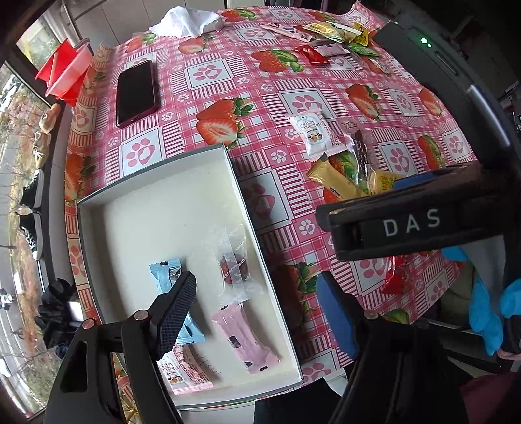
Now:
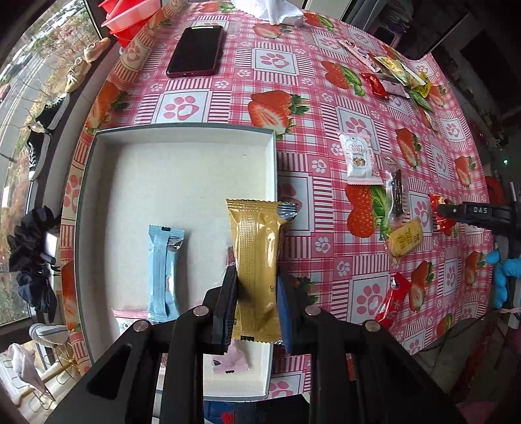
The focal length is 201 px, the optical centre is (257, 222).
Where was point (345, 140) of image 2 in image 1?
[296, 122]
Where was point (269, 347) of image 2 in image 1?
[287, 334]
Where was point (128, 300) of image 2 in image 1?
hidden
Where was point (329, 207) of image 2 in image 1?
[301, 190]
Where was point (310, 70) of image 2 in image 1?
[243, 68]
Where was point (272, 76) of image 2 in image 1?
[210, 89]
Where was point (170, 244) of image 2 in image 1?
[171, 275]
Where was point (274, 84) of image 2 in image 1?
[214, 96]
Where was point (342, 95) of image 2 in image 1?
[281, 79]
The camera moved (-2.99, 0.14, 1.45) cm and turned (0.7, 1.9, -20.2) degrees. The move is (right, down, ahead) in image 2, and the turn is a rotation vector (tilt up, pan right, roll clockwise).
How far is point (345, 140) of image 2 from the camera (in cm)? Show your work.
In image 1: (296, 122)
Lens distortion: too large to triangulate
Estimated depth ≈ 23.4 cm
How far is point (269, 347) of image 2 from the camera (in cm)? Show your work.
In image 1: (287, 334)
Lens distortion: too large to triangulate
Estimated depth ≈ 17.3 cm
